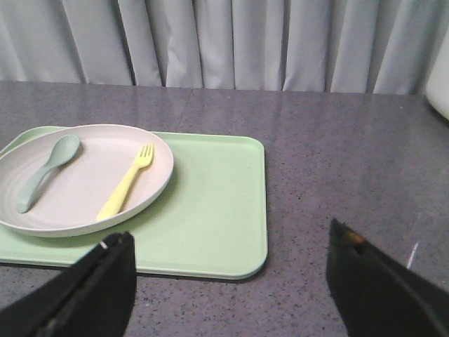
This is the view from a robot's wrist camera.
Q1. Based on this wrist cam shot, is the light-green tray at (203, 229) left of where the TCP is now?
[A] No [B] Yes
A1. [B]

Q2. Along the gripper's axis, how far is the light-green tray ahead of the jaws?
[A] 13.1 centimeters [B] 23.6 centimeters
A2. [B]

Q3. How far do the fingertips need to slide left or right to match up with the plate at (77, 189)?
[A] 19.1 centimeters to the left [B] 19.1 centimeters to the right
A3. [A]

